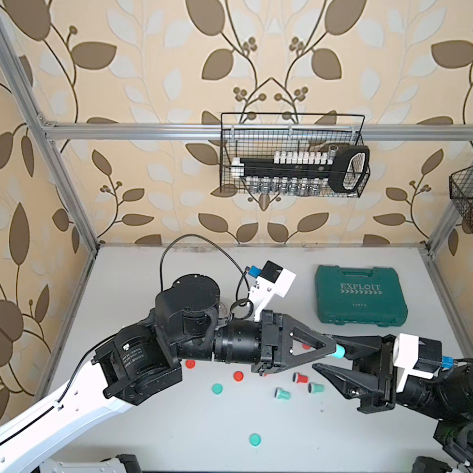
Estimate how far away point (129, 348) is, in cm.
41.5
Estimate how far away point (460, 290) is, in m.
1.158
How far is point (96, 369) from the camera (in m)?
0.416
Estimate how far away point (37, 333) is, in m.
0.960
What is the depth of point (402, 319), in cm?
99.4
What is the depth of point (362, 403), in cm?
49.0
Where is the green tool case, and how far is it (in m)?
(375, 296), 1.038 m
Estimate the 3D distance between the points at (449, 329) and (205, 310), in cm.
91.6
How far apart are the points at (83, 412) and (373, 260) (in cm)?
103.5
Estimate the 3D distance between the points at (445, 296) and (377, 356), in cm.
79.4
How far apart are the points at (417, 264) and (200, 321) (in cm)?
102.0
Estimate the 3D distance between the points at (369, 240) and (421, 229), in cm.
17.2
